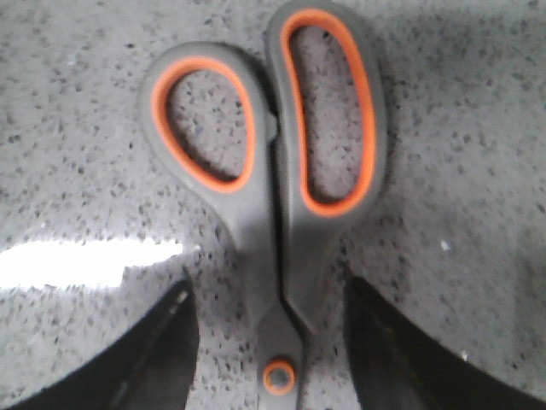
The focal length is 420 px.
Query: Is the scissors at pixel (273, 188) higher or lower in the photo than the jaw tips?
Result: higher
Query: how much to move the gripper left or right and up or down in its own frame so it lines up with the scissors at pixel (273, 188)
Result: 0.001 meters left and 0.026 meters up
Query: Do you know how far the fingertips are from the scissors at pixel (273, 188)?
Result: 0.038 meters
